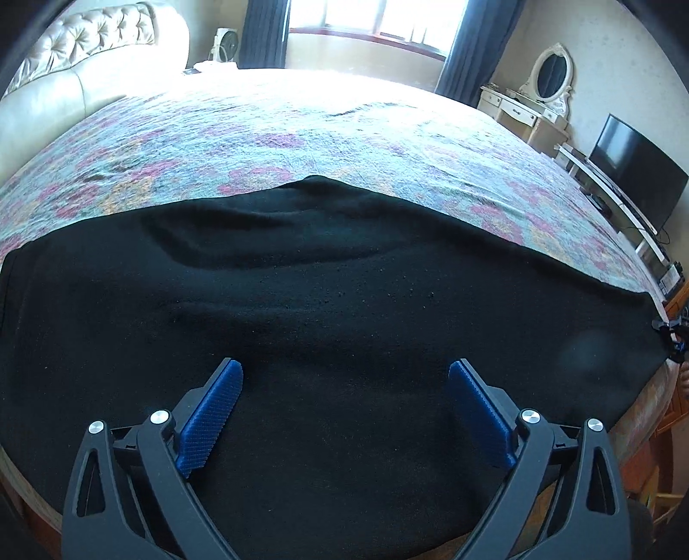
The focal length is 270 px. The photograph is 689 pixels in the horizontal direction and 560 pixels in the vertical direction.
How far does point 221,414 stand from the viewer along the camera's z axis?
3.23 inches

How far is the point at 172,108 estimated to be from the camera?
389 mm

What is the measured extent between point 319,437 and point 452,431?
6.0 cm

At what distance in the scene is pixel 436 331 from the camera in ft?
0.440

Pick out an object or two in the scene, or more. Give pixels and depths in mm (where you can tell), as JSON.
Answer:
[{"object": "fan", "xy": [224, 43]}, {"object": "oval mirror", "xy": [547, 77]}, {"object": "television", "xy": [637, 172]}, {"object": "tufted cream headboard", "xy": [86, 56]}, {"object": "flowered bedspread", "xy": [301, 133], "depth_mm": 310}]

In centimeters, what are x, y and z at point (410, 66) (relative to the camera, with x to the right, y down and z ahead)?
(72.6, -247.2, 210.3)

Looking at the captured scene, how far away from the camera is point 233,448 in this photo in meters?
0.081

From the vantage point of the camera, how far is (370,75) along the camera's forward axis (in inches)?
86.76

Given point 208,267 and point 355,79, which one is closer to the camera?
point 208,267

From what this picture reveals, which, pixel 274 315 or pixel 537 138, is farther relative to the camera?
pixel 537 138

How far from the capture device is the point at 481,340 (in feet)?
0.450

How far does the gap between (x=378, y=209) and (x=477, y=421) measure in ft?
0.489

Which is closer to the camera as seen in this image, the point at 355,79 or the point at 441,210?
the point at 441,210

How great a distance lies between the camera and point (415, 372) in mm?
117

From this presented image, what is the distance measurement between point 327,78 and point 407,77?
2.234 m

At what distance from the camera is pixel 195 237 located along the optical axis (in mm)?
141

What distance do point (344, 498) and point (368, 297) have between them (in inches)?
3.85

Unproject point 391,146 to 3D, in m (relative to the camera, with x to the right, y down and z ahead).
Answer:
(0.064, -0.197, 0.327)
